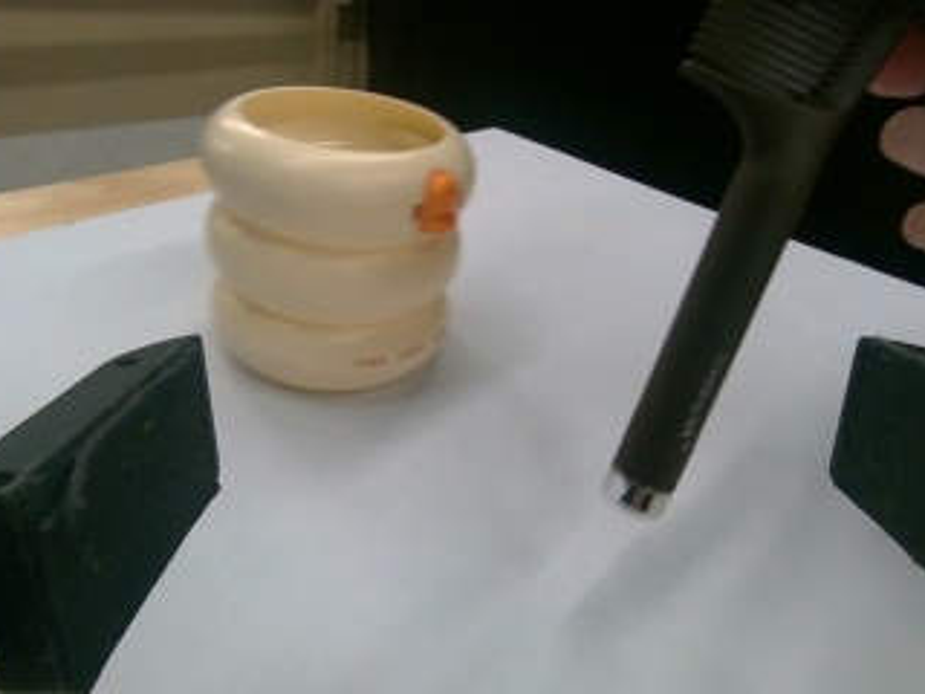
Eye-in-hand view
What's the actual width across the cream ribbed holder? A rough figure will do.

About 0.09m.

